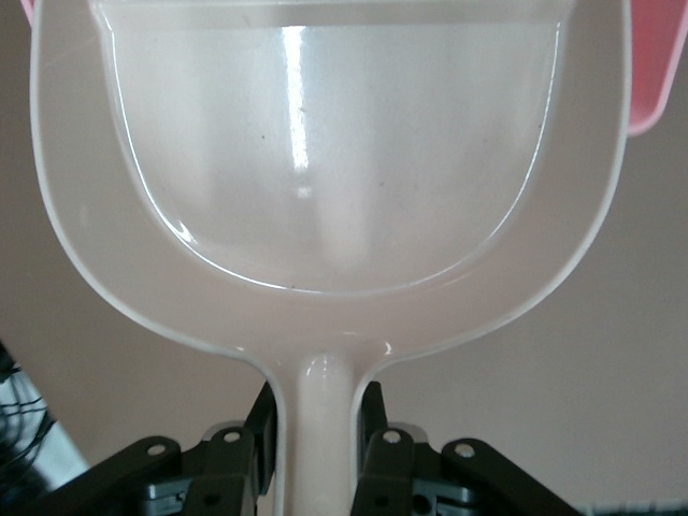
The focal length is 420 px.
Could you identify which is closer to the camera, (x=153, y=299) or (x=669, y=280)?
(x=153, y=299)

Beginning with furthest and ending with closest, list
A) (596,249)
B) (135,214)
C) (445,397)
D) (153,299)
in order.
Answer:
(445,397)
(596,249)
(135,214)
(153,299)

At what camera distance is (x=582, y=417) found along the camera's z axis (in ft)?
1.53

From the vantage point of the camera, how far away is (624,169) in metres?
0.34

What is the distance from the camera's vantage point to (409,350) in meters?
0.15

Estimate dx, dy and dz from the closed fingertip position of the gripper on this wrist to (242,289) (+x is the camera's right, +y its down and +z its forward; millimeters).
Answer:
(-38, -50, 28)

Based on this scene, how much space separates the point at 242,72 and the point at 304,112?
3.5 cm

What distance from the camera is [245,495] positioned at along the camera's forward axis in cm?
8.8

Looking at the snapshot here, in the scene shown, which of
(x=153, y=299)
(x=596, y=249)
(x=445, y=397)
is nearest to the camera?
(x=153, y=299)

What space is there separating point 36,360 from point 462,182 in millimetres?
489

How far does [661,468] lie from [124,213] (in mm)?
619

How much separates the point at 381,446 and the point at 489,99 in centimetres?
16.5

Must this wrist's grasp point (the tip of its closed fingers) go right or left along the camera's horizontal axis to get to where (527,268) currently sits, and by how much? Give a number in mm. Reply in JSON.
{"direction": "right", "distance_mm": 84}

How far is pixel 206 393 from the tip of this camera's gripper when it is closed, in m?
0.35

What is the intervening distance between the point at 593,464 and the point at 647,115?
44.5cm

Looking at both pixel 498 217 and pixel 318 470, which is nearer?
pixel 318 470

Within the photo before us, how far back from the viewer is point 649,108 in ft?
0.67

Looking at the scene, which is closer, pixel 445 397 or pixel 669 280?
pixel 669 280

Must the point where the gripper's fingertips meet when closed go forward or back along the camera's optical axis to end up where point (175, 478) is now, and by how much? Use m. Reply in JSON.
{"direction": "back", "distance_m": 0.058}

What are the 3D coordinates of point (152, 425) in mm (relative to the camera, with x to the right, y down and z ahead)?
(-231, 192, 488)

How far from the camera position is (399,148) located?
0.667ft

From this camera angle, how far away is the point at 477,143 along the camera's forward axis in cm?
20.1

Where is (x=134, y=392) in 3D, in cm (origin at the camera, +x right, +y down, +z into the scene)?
(-24.0, 14.7, 46.7)

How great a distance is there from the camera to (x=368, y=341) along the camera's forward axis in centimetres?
16.3

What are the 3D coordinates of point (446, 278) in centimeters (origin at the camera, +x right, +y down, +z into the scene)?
(4.6, 0.8, 19.4)

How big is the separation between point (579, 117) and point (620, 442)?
45.2cm

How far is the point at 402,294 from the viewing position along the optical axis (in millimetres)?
195
